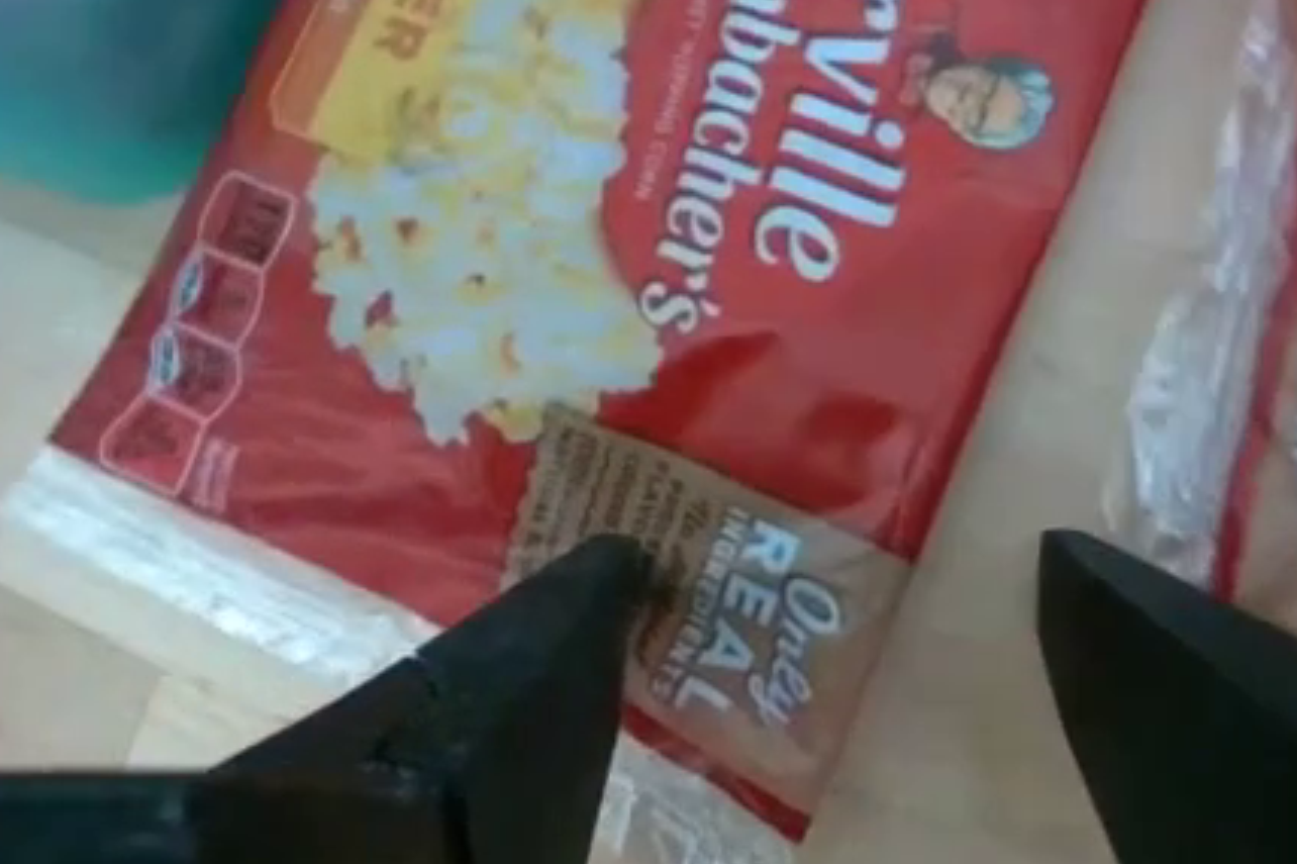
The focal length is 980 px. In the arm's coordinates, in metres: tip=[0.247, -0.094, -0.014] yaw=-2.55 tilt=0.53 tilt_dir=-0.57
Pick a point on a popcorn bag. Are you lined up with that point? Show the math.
Popcorn bag: pixel (604, 244)
Going straight down, the gripper lands at: (831, 567)
Offset right in the image ≈ -0.024 m
Offset up in the image ≈ 0.036 m
Image right, in the arm's axes = (cos(yaw), sin(yaw)) = (cos(-2.55), sin(-2.55)) = (-0.830, -0.558)
Image up, in the arm's axes = (-sin(yaw), cos(yaw)) = (0.558, -0.830)
Move = offset right × image right + offset up × image up = -0.024 × (-0.830, -0.558) + 0.036 × (0.558, -0.830) = (0.040, -0.016) m
New position = tip + move = (0.247, -0.094) + (0.040, -0.016) = (0.287, -0.110) m
Length of the move = √(0.040² + (-0.016)²) = 0.043 m
Lined up (within 0.02 m)? 0.043 ≥ 0.02, so no
